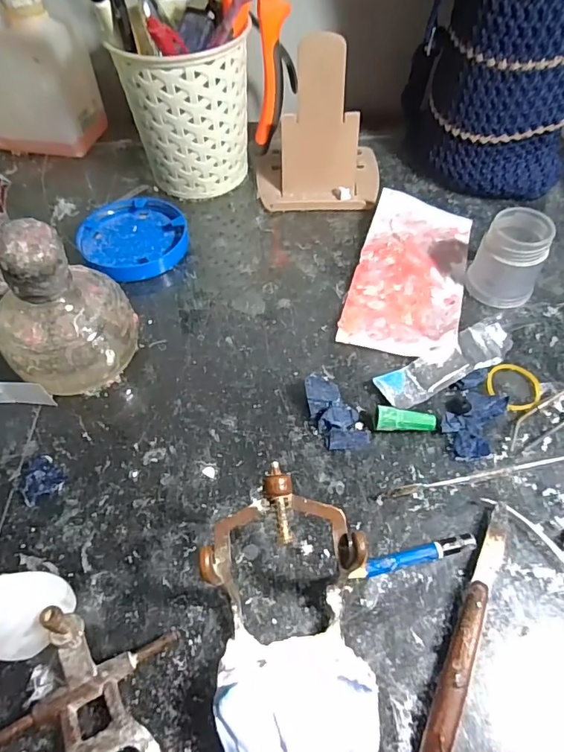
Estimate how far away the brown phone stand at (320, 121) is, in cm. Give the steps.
Edge pixels: (316, 32), (316, 211)
Actual size across the line of sight ≈ 13.8 cm
Apparent size = 211 - 32 = 179 px
Focal length ≈ 480 px
Distance from the camera = focal length × actual size / apparent size = 480 × 13.8 / 179 = 37.0 cm
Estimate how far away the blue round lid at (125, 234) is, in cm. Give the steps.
Edge pixels: (75, 240), (189, 240)
Actual size across the line of sight ≈ 8.6 cm
Apparent size = 189 - 75 = 114 px
Distance from the camera = focal length × actual size / apparent size = 480 × 8.6 / 114 = 36.2 cm
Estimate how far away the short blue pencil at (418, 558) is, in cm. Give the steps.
Edge pixels: (348, 574), (475, 540)
Actual size across the line of sight ≈ 6.3 cm
Apparent size = √((475 - 348)² + (574 - 540)²) = 131 px
Distance from the camera = focal length × actual size / apparent size = 480 × 6.3 / 131 = 23.1 cm
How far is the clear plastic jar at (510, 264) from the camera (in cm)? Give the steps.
Edge pixels: (534, 209), (488, 306)
Actual size across the line of sight ≈ 7.0 cm
Apparent size = √((534 - 488)² + (306 - 209)²) = 107 px
Distance from the camera = focal length × actual size / apparent size = 480 × 7.0 / 107 = 31.4 cm
